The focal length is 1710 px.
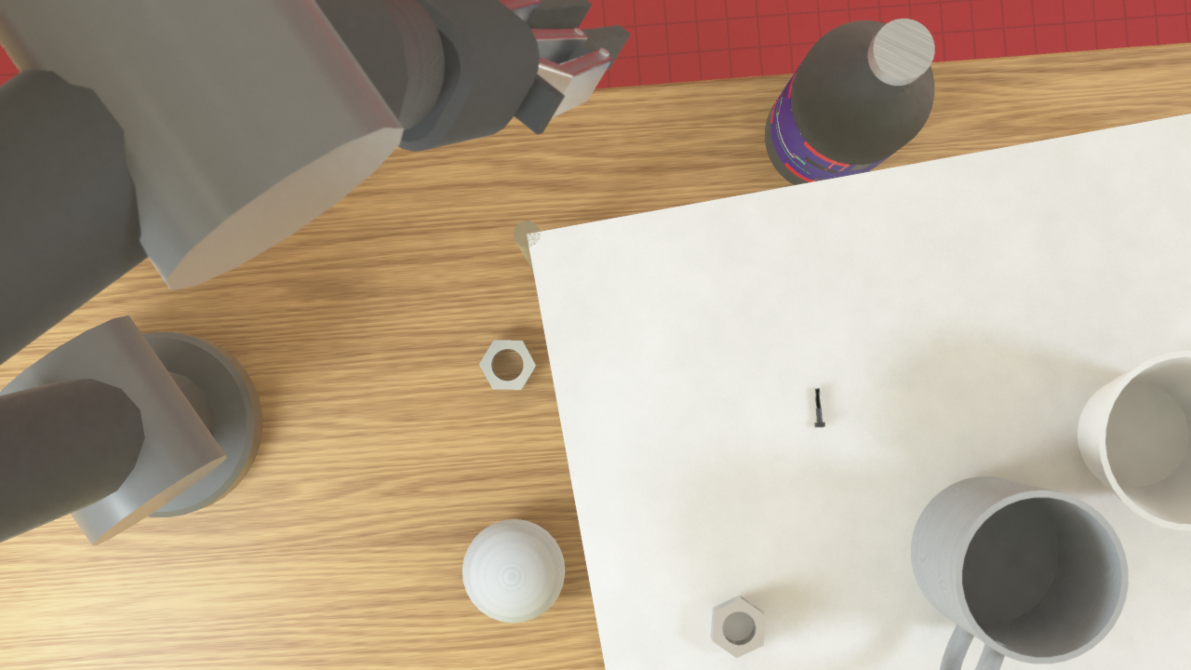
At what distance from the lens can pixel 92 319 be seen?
3.716ft

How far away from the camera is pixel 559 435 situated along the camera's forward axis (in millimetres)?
1131

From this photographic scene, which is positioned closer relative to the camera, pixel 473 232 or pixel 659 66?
pixel 473 232

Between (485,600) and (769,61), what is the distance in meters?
0.993

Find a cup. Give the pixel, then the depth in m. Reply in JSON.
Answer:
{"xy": [1144, 438], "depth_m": 0.859}

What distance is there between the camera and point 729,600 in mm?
857

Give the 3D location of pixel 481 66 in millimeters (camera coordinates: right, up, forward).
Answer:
(-43, 100, 641)

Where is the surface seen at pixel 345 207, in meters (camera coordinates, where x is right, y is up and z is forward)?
(-0.165, 0.084, 1.135)

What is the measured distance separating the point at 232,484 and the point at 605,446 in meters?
0.338

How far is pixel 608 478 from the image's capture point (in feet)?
2.829

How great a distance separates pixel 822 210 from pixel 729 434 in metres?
0.122

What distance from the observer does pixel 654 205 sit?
3.723 ft

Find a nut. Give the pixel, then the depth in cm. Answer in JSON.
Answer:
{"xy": [489, 369], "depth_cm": 111.5}

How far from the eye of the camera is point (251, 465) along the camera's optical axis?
1.126m

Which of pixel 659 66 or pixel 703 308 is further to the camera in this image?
pixel 659 66

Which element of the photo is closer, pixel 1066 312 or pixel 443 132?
pixel 443 132

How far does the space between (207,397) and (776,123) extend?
1.314 feet

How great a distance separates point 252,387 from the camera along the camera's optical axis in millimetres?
1119

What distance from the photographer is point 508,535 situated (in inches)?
42.34
